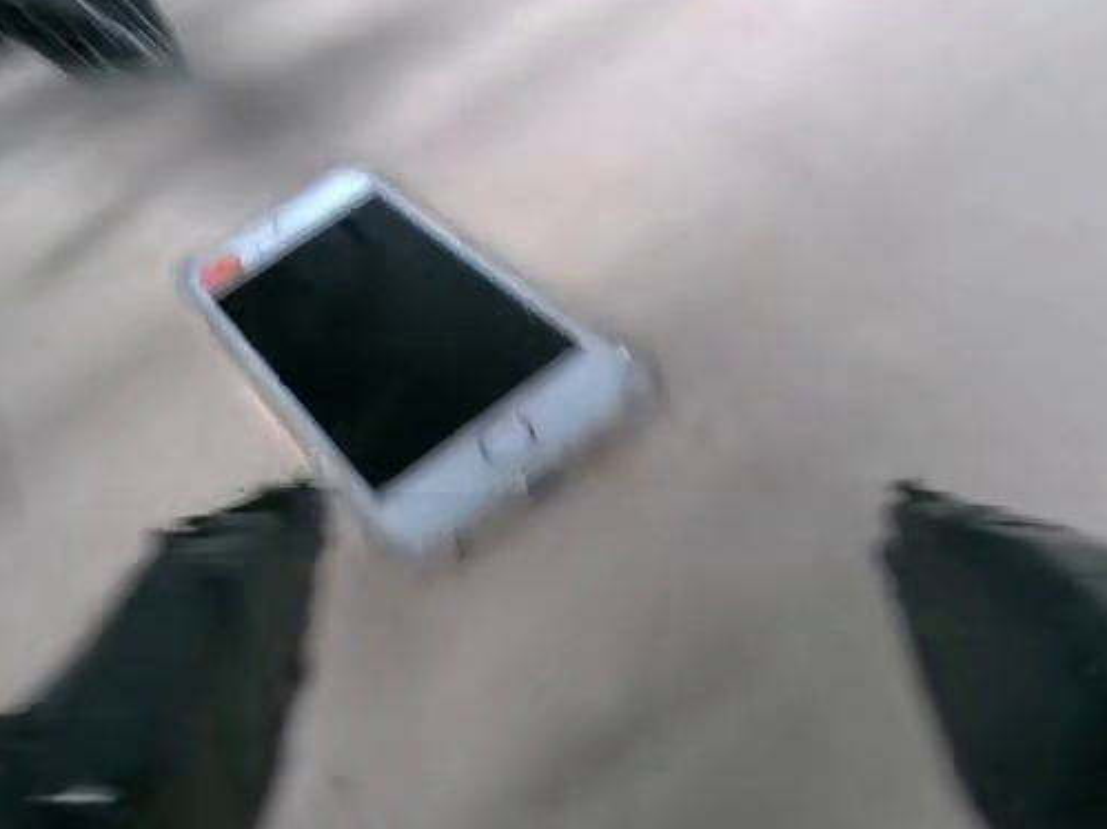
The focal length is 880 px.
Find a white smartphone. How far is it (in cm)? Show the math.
Position in the image: (427, 377)
Opposite edges: (288, 431), (504, 267)
Apparent size = √((504 - 288)² + (431 - 267)²) = 271 px
True size ≈ 5.7 cm
Distance from the camera = focal length · true size / apparent size = 880 · 5.7 / 271 = 18.5 cm
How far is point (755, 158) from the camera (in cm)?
18.2
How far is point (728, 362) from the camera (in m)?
0.15
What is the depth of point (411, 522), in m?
0.15
